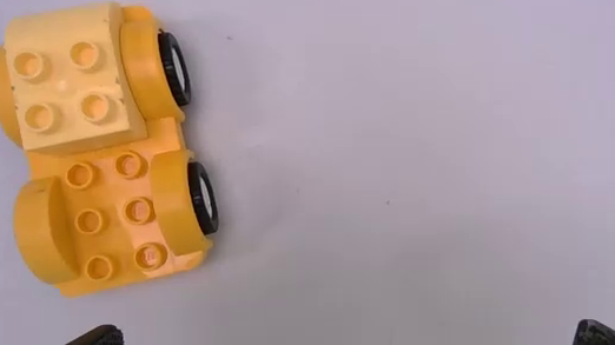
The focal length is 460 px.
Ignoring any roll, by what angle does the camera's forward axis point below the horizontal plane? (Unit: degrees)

86

